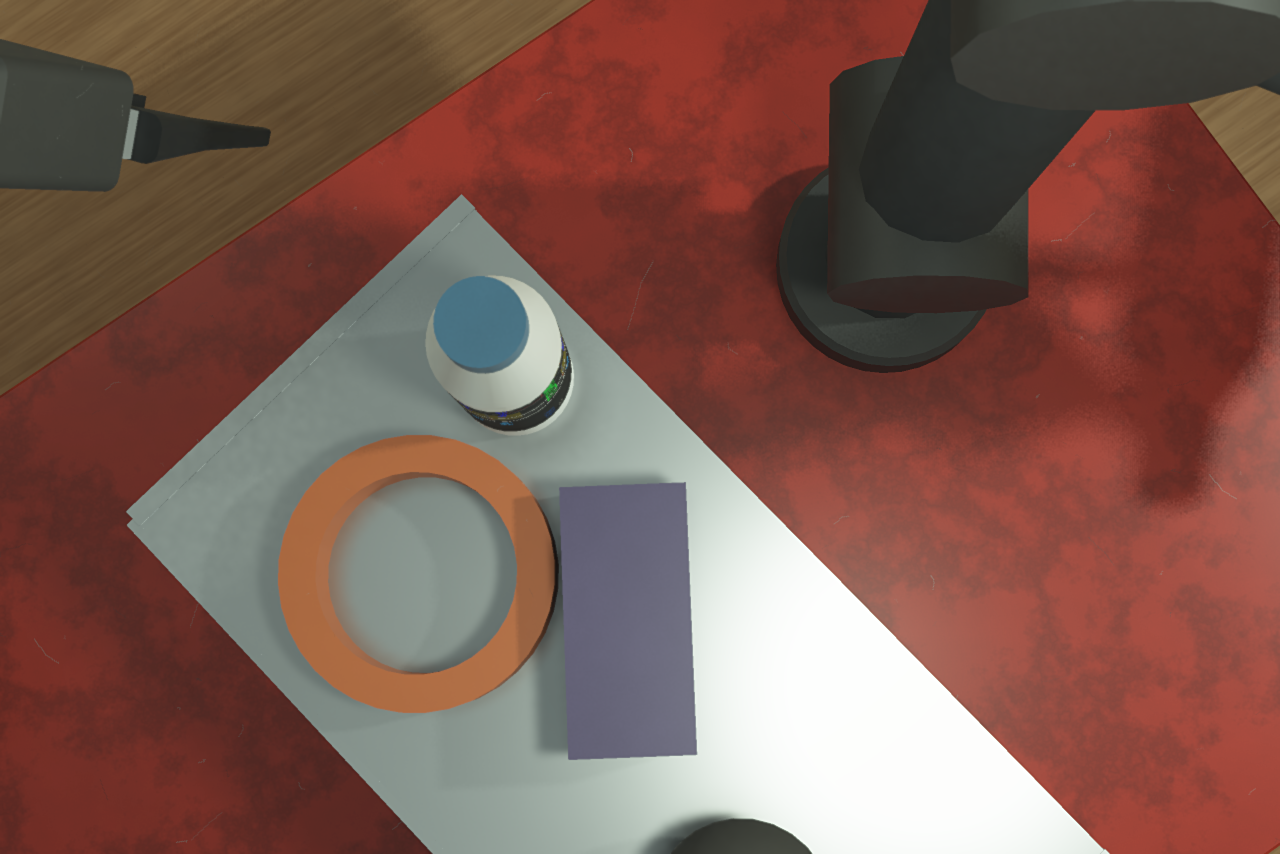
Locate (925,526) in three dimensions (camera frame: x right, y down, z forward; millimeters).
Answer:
(162, 57, 988)

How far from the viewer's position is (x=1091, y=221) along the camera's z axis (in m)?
1.006

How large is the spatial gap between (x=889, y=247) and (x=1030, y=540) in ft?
0.900

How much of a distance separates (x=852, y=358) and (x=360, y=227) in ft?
0.971

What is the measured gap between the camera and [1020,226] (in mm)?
795

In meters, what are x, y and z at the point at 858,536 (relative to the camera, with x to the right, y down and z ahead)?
(0.124, 0.062, 0.988)

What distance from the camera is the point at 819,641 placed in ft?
2.199

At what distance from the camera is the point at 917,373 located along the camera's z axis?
0.998 m

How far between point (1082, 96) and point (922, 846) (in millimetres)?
298

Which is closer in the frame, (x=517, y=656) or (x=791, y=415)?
(x=517, y=656)

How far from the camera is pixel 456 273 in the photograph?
69.0cm

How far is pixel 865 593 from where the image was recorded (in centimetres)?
98.4

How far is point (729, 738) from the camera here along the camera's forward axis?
2.188ft

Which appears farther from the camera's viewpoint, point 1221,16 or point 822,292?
point 822,292

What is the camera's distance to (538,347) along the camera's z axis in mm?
583

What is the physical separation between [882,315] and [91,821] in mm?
526

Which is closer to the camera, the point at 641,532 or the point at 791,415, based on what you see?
the point at 641,532
